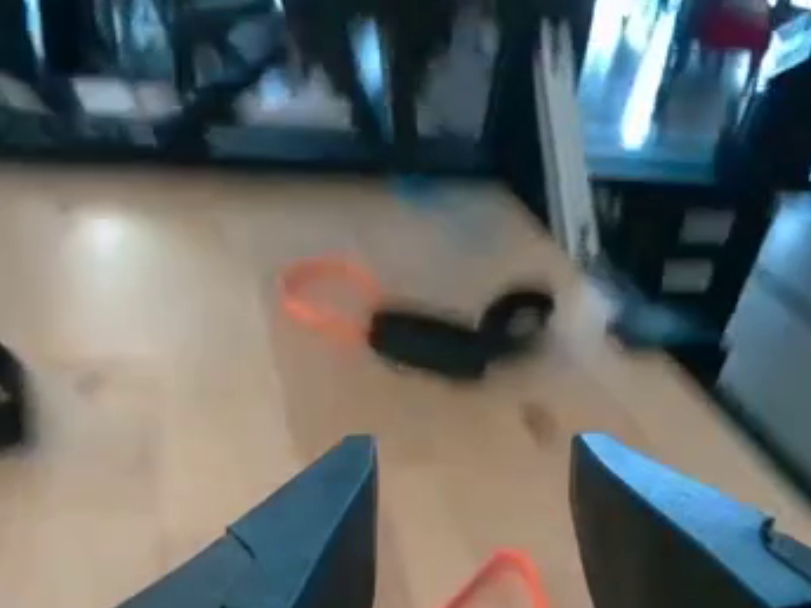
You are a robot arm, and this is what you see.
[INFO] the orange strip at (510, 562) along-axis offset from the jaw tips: 11.0 centimeters
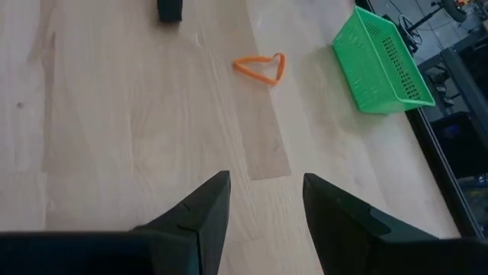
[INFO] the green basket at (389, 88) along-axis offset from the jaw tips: 21.1 centimeters
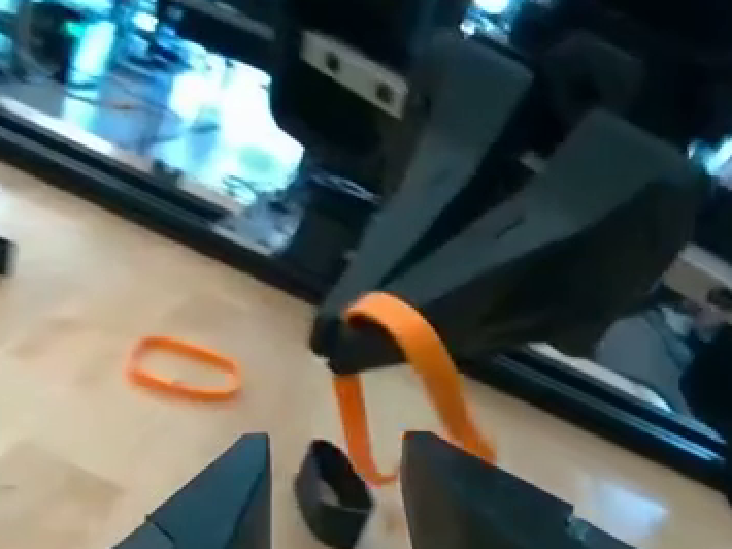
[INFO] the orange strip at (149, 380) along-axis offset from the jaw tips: 22.9 centimeters
